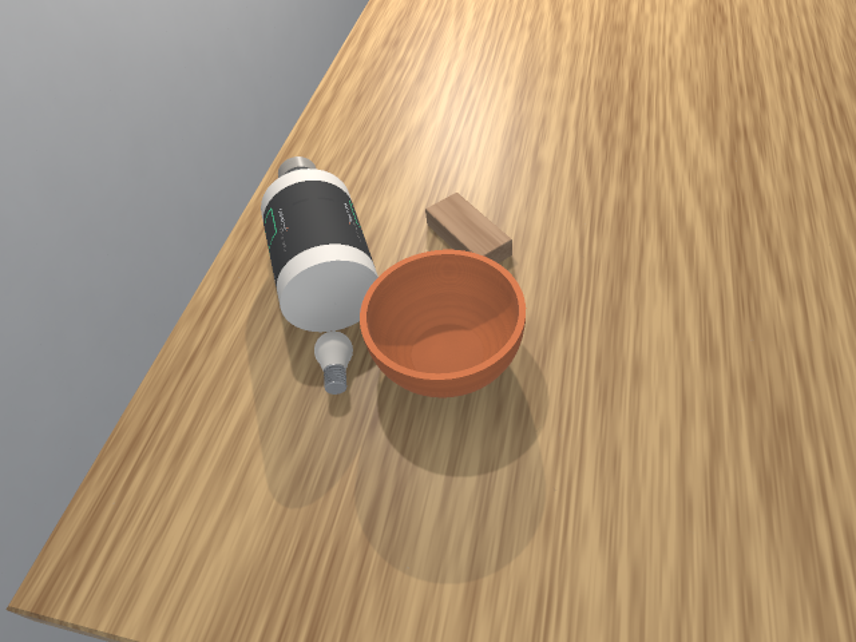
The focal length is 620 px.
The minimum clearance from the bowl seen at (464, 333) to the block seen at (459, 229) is 2.7 centimeters.
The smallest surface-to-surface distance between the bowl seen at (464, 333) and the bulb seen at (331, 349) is 1.7 centimeters.
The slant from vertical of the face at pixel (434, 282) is 21 deg.
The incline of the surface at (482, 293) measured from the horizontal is 64 deg.
